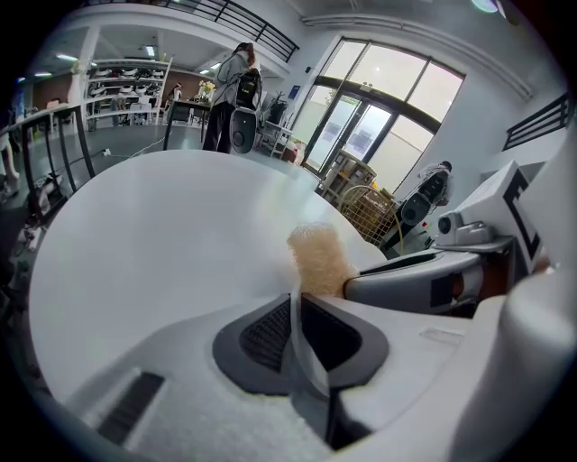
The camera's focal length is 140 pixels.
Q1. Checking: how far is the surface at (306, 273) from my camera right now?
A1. Around 11.7 cm.

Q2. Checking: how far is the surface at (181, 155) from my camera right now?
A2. Around 20.5 cm.

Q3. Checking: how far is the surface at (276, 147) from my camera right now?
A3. Around 317.5 cm.

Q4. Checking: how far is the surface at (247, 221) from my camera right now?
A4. Around 18.1 cm.

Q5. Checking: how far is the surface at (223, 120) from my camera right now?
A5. Around 109.4 cm.

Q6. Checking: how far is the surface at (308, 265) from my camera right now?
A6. Around 11.7 cm.

